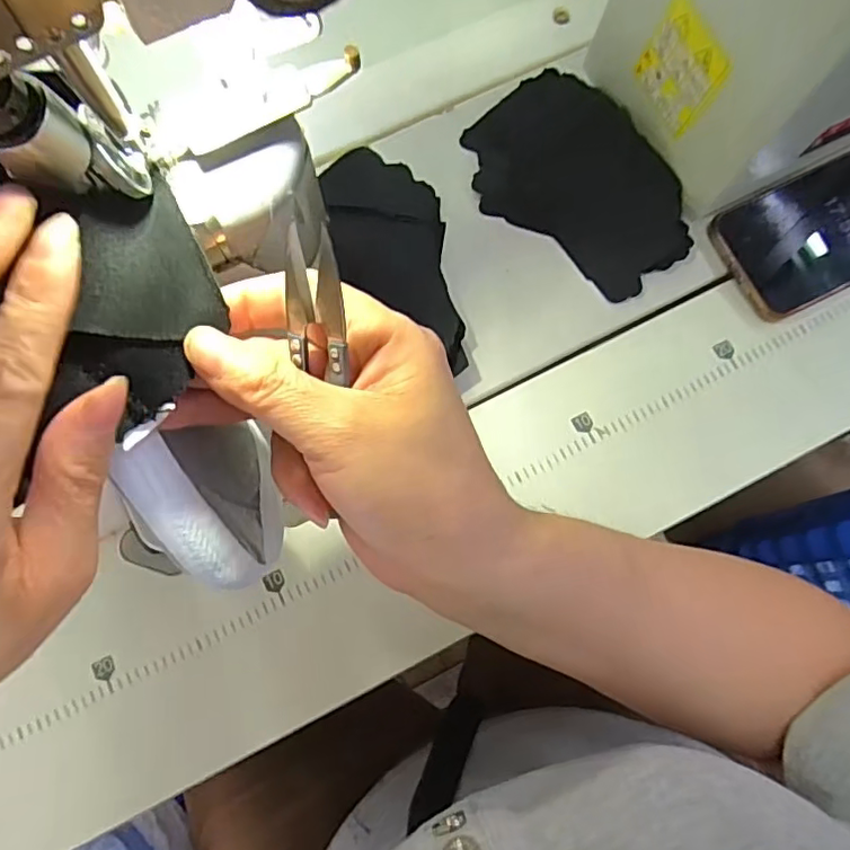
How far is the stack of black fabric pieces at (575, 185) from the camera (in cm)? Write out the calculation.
Endpoints: (489, 110), (640, 292)
Physical size ≈ 14.7 cm
Size in the image = √((640 − 489)² + (292 − 110)²) = 236 px
Focal length ≈ 630 px
Distance from the camera = focal length × physical size / size in the image = 630 × 14.7 / 236 = 39.2 cm
